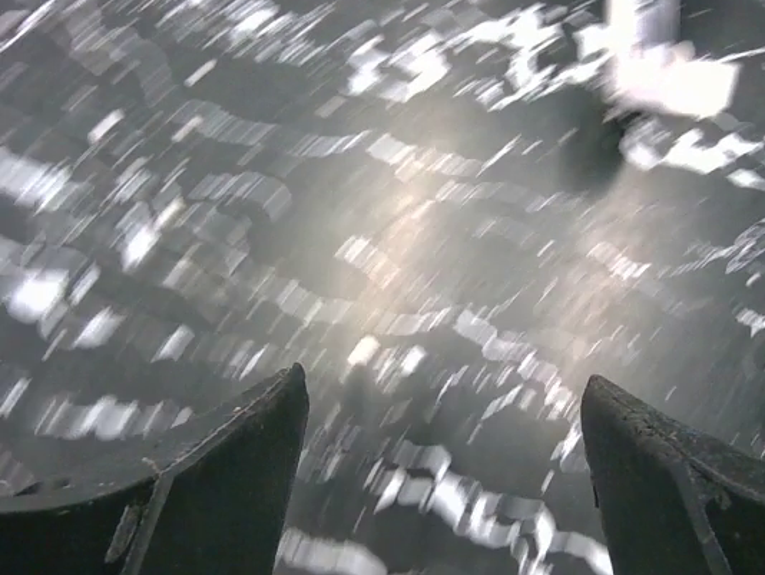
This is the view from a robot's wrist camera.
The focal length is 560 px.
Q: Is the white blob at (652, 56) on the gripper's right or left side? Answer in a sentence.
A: With respect to the fingers, the white blob at (652, 56) is located on the right.
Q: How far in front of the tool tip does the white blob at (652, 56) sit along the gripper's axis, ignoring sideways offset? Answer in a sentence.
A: The fingertips would draw even with the white blob at (652, 56) after a forward move of 189 millimetres.
